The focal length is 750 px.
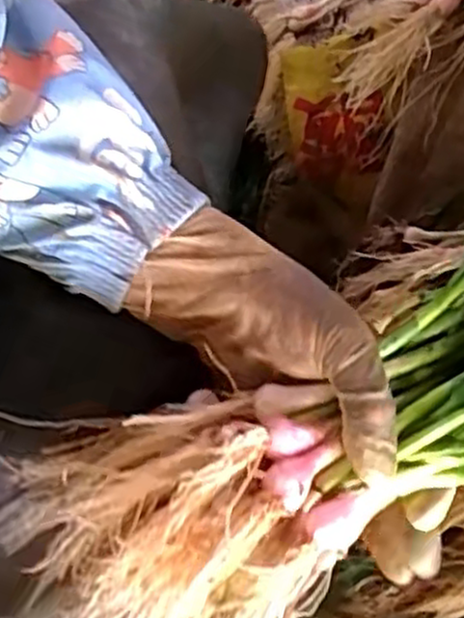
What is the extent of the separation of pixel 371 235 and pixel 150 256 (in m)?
0.201

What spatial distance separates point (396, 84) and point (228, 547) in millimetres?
354

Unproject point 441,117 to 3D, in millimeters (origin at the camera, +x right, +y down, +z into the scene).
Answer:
(152, -139, 523)

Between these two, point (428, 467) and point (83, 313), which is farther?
point (83, 313)

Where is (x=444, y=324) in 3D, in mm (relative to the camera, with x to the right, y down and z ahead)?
(91, 7, 318)

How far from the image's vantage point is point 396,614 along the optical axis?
42.9 cm

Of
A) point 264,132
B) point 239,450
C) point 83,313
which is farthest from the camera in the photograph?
point 264,132

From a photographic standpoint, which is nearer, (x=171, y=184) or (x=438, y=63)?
(x=171, y=184)

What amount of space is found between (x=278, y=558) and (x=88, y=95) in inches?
7.85

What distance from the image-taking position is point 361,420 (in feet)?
0.956

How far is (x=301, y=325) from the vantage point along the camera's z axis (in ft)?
1.001

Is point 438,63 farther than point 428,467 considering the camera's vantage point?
Yes

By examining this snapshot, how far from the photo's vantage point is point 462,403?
1.003ft

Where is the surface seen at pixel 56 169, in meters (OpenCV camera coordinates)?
(-0.072, -0.058, 0.316)

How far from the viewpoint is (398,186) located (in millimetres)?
503

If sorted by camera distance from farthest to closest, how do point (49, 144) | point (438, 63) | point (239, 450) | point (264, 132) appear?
point (264, 132)
point (438, 63)
point (49, 144)
point (239, 450)

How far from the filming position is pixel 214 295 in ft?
1.057

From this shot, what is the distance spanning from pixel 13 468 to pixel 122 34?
21.4 cm

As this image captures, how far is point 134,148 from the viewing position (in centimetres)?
33.1

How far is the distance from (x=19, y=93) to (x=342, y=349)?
17.5cm

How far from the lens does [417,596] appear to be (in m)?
0.427

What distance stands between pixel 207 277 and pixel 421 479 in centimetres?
11.9

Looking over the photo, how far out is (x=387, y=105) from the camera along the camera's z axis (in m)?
0.517
